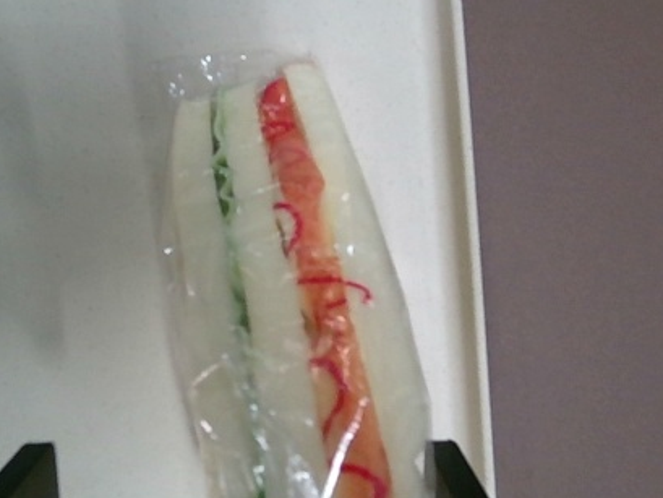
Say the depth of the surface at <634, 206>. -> I'd estimate 22.7 cm.
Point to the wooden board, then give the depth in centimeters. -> I don't see any wooden board in this image.
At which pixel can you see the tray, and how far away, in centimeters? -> <4, 166>, 19.2 cm
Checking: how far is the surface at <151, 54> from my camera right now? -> Roughly 19.5 cm.
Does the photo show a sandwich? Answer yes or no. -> Yes.
